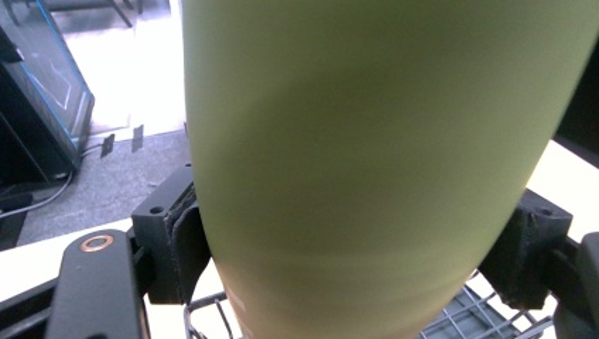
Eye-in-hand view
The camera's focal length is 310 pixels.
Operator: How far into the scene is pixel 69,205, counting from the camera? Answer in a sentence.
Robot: Pixel 69,205 lies at roughly 1.20 meters from the camera.
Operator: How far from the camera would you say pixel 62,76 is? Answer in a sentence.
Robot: In this image, the depth of pixel 62,76 is roughly 1.42 meters.
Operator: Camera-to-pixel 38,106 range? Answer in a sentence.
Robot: Looking through the camera, pixel 38,106 is about 1.12 meters away.
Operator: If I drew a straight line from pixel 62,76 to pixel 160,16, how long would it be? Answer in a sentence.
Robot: A string stretched from pixel 62,76 to pixel 160,16 would measure 1.71 meters.
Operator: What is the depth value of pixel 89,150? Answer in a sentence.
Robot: The distance between the lens and pixel 89,150 is 1.45 meters.
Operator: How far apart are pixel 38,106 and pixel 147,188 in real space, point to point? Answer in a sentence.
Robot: A straight line from pixel 38,106 to pixel 147,188 would be 0.48 meters long.
